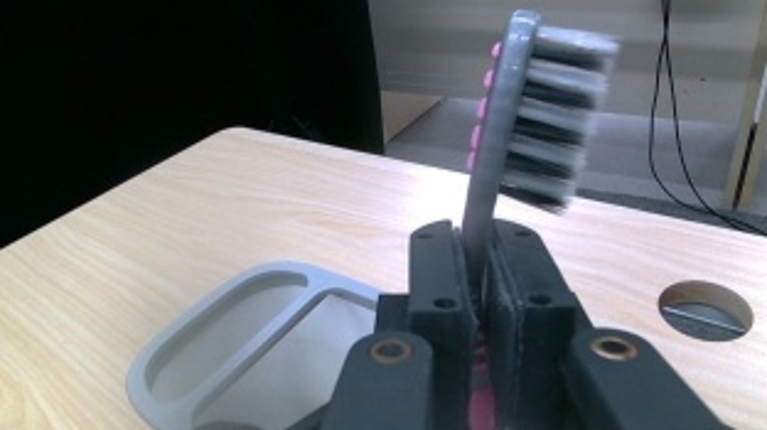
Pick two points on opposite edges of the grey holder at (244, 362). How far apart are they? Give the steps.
True size ≈ 7.9 cm
Edges: (156, 428), (358, 283)
Size in the image = √((358 - 156)² + (428 - 283)²) = 249 px
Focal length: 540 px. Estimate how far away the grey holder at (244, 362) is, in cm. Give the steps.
Depth = focal length · true size / size in the image = 540 · 7.9 / 249 = 17.1 cm
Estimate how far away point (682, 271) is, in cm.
33.9
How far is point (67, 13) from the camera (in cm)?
116.0
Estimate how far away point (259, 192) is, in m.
0.508
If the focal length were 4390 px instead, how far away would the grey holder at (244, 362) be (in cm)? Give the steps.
Depth = focal length · true size / size in the image = 4390 · 7.9 / 249 = 139.3 cm
